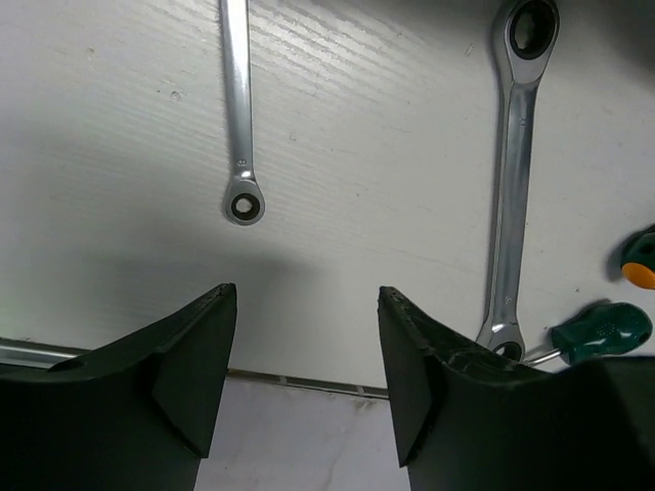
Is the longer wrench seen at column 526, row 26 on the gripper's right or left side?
right
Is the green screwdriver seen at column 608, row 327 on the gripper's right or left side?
right
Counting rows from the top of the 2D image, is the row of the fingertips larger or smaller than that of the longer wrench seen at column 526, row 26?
larger
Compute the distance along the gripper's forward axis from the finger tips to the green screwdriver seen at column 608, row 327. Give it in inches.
1.9in
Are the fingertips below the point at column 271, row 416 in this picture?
no
